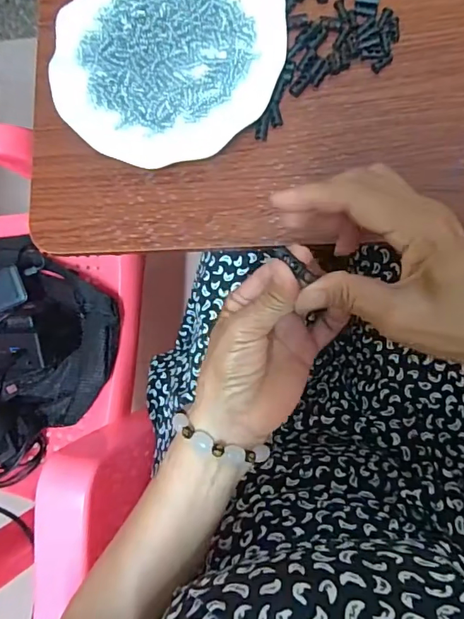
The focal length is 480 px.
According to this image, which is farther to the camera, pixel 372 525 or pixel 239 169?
pixel 239 169

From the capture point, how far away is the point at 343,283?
0.259 m

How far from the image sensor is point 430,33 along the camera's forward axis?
0.353 metres

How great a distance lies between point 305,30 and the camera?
0.365m

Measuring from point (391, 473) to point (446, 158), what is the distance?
0.260 metres

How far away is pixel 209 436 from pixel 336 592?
0.353ft

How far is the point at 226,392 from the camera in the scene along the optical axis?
288 millimetres

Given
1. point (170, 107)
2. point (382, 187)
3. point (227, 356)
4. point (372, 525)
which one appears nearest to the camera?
point (382, 187)

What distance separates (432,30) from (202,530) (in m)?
0.398

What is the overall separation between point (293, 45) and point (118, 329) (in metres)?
0.384

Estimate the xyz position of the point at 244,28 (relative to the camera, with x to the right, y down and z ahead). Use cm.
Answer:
(1.0, -22.0, 36.3)

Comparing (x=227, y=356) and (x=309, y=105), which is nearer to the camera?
(x=227, y=356)

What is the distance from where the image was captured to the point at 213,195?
37.7 cm

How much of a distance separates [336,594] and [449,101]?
334mm

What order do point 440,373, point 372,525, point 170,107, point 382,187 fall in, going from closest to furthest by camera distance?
point 382,187
point 372,525
point 170,107
point 440,373

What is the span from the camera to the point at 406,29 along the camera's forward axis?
1.166 feet

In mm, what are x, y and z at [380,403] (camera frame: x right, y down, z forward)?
(138, 87, 445)

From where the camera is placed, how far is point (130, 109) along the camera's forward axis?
1.239 feet

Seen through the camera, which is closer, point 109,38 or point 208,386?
point 208,386

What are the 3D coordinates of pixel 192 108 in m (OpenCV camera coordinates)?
(-0.032, -0.161, 0.374)

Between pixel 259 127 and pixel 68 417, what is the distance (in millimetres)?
435

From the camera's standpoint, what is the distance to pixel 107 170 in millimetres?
389

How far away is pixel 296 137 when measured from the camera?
37.1cm
